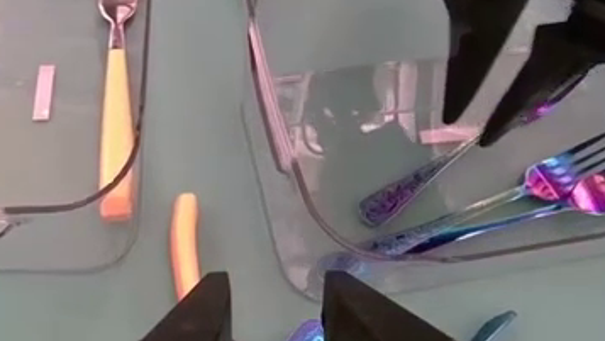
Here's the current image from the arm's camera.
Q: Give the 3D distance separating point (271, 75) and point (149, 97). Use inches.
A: 3.2
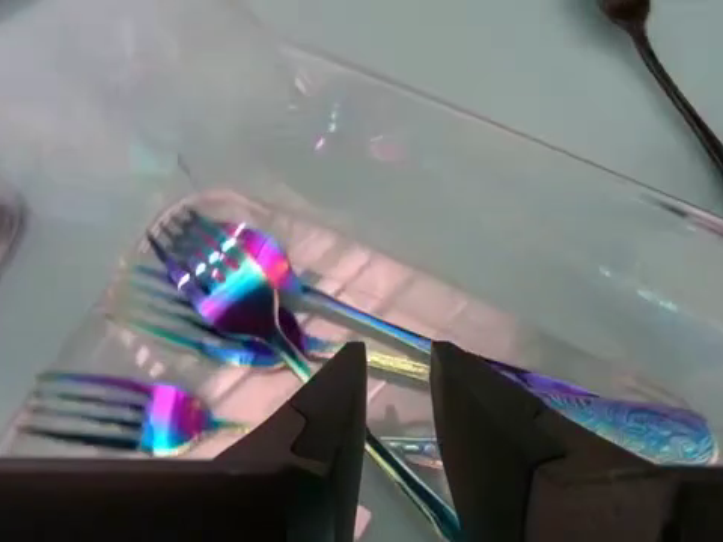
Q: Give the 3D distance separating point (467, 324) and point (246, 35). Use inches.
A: 6.7
